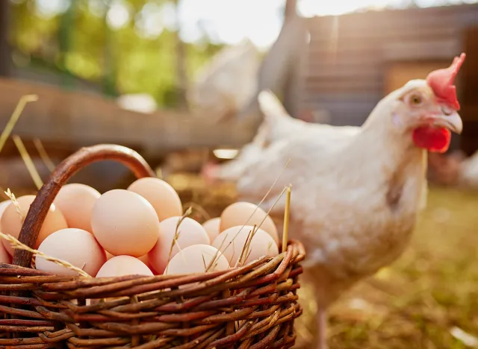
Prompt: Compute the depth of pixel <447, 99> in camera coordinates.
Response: around 21.6 in

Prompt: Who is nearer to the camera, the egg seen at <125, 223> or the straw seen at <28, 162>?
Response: the egg

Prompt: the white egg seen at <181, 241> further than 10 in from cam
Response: yep

